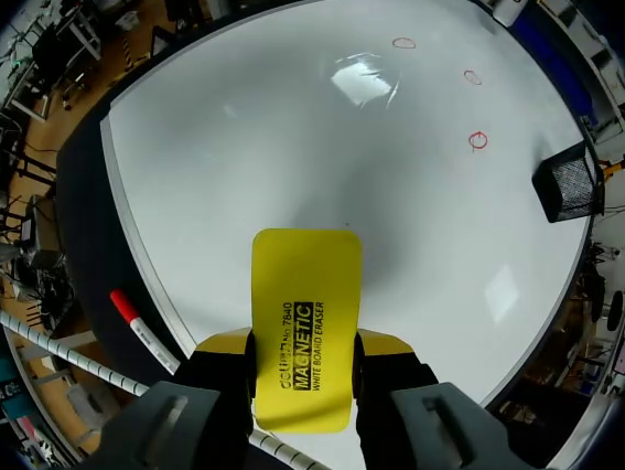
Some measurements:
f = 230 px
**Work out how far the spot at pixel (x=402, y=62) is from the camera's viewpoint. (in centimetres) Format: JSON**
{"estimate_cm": 20.3}

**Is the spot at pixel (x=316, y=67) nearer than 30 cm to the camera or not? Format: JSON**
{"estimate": true}

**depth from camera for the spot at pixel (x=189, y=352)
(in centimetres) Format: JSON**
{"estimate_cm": 16.5}

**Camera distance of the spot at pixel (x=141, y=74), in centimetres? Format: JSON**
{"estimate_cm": 19.6}

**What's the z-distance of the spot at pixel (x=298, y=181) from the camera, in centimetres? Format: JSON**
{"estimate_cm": 18.3}

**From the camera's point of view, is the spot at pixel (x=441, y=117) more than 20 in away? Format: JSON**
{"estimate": false}

